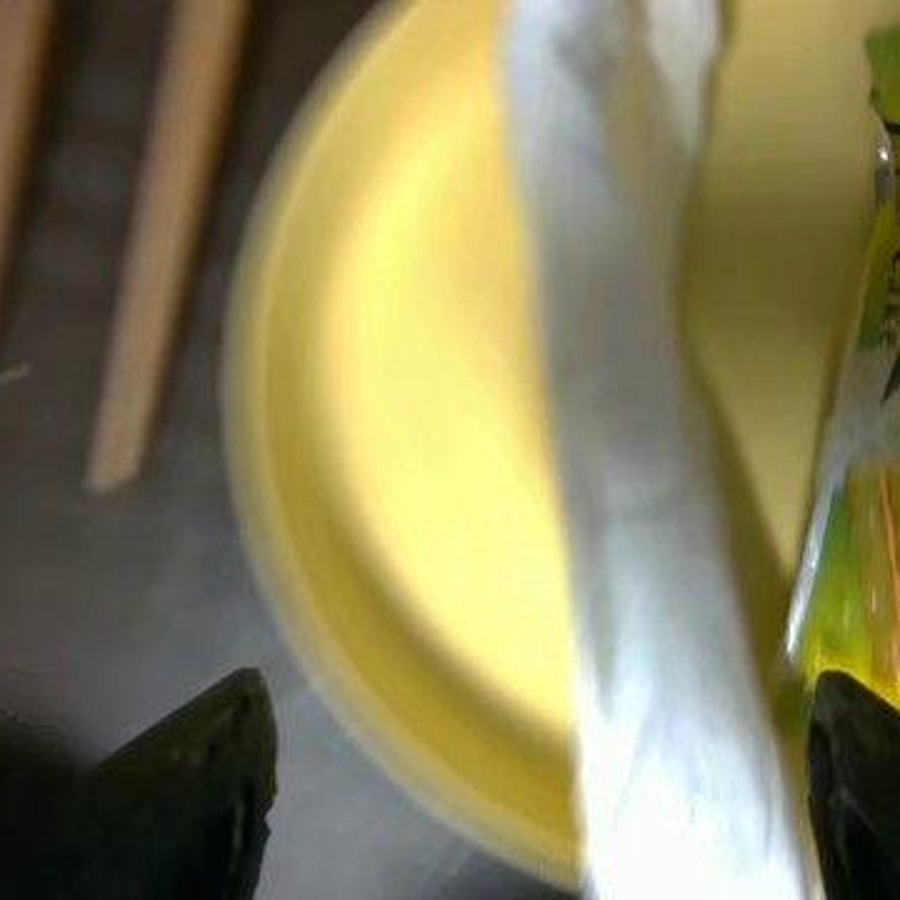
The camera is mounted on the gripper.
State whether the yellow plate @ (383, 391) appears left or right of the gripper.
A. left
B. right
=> A
